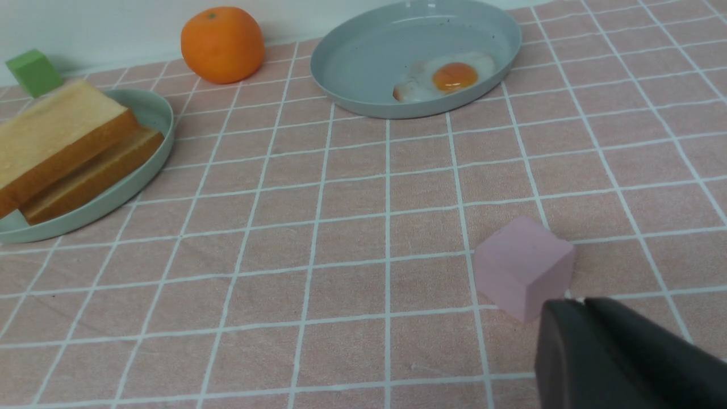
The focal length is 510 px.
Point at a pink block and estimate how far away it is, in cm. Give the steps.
Position in the image: (522, 272)
Opposite edges: (481, 242), (564, 293)
Apparent span = sqrt((564 - 481)^2 + (293 - 242)^2) = 97 px
Physical span ≈ 4.9 cm
Distance = focal length * physical span / apparent span = 510 * 4.9 / 97 = 25.8 cm
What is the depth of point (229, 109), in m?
0.470
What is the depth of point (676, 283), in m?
0.266
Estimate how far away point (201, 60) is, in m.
0.481
